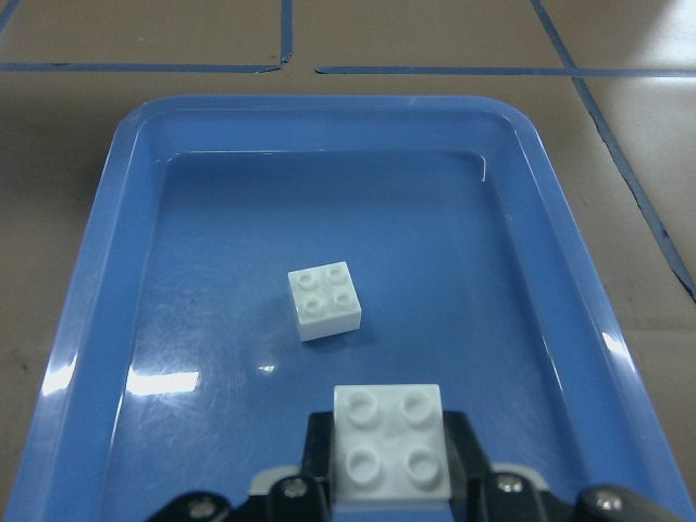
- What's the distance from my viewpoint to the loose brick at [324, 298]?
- Around 25.7cm
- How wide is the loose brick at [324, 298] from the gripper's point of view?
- Around 3.2cm
